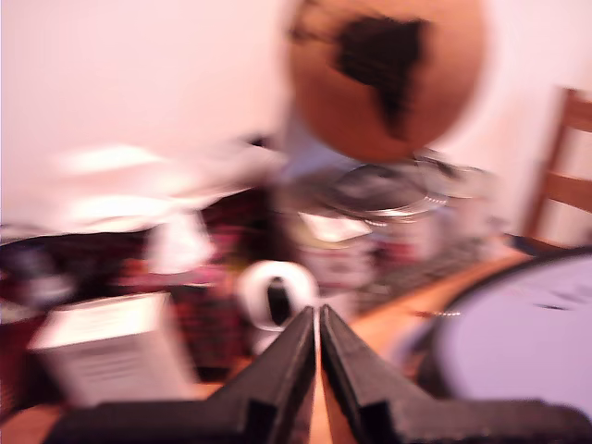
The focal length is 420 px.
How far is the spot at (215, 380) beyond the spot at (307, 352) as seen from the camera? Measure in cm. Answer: 34.7 centimeters
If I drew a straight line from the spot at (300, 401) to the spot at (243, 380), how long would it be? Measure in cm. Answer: 1.7 centimeters
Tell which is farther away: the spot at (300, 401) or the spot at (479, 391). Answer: The spot at (479, 391)
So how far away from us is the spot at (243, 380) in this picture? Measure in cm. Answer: 8.7 centimeters
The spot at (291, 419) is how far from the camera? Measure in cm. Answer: 8.6 centimeters
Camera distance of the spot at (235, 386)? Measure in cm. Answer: 8.5 centimeters
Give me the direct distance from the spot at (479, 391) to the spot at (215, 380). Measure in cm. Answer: 30.5 centimeters
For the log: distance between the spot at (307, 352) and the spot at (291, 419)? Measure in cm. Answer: 2.0 centimeters
